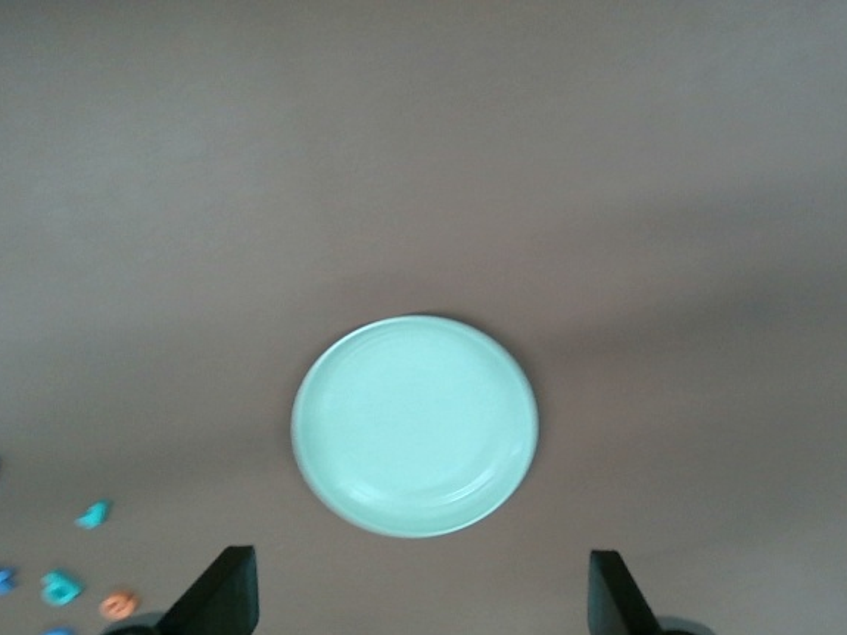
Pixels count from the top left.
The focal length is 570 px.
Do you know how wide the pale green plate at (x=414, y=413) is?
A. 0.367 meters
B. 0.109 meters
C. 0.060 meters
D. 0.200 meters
D. 0.200 meters
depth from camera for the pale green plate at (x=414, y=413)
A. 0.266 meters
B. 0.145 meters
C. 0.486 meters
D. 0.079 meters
C. 0.486 meters
